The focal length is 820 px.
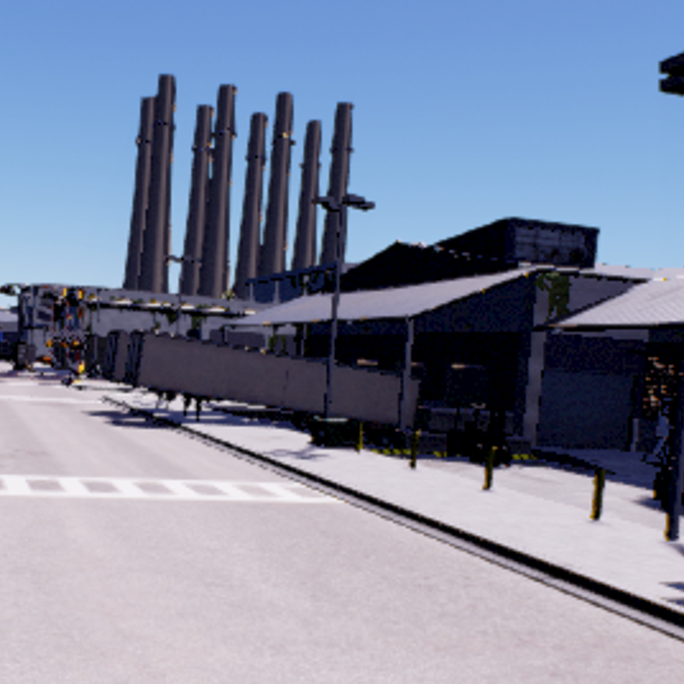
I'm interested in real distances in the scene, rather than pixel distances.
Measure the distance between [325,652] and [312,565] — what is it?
14.1ft

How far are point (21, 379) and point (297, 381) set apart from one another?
138ft

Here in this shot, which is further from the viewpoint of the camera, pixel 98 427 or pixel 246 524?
pixel 98 427

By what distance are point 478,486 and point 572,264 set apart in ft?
67.8

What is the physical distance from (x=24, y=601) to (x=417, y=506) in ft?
37.8

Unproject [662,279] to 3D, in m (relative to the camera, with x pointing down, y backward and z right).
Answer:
(-2.45, -40.32, 13.37)

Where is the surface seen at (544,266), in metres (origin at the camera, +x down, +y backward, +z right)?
(-3.11, -39.90, 8.50)

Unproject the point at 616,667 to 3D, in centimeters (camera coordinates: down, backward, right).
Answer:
(408, -1085, 325)

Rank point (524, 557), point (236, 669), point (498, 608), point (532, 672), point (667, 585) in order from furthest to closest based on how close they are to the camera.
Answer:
point (524, 557)
point (667, 585)
point (498, 608)
point (532, 672)
point (236, 669)

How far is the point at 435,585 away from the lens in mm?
13797

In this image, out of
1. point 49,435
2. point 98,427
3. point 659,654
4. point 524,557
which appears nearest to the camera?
point 659,654

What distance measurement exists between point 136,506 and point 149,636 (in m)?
8.42

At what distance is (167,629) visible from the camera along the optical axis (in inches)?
389

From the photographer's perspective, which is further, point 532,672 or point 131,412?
point 131,412

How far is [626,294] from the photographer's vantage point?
3925cm

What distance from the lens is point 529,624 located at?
1227 centimetres

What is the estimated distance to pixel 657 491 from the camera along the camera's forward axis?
85.9ft

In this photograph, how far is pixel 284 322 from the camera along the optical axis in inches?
1838

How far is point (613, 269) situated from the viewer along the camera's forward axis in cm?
4827

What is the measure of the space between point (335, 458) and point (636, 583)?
49.9 feet

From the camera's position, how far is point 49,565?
12055 mm

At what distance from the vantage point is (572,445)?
3945 centimetres

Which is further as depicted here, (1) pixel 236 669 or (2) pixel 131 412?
(2) pixel 131 412
